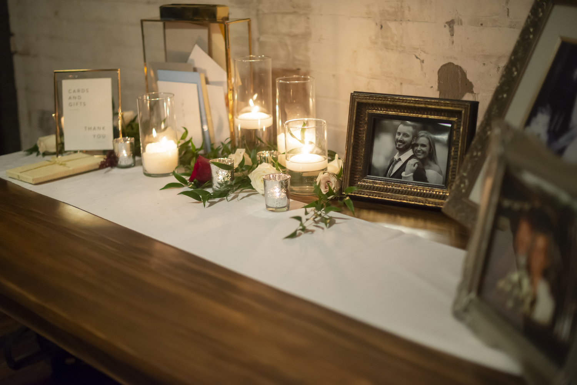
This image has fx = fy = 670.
From where this photo was taken, how far away is the wrapped gift box @ (55, 168), in centimetres? Answer: 164
If you measured from the camera, would the framed photo in foreground @ (406, 146) or the glass cylinder vase @ (253, 101) be closer? Answer: framed photo in foreground
dist the framed photo in foreground @ (406, 146) to the glass cylinder vase @ (253, 101), in centimetres? Answer: 48
closer one? the spot at (276, 296) / the spot at (195, 26) Answer: spot at (276, 296)
is the spot at (486, 327) more distant from the lens than the spot at (298, 186)
Reply YES or NO. Answer: NO
How far is the spot at (195, 26) from the wrapped gift box @ (55, 168), in centimetres? Answer: 50
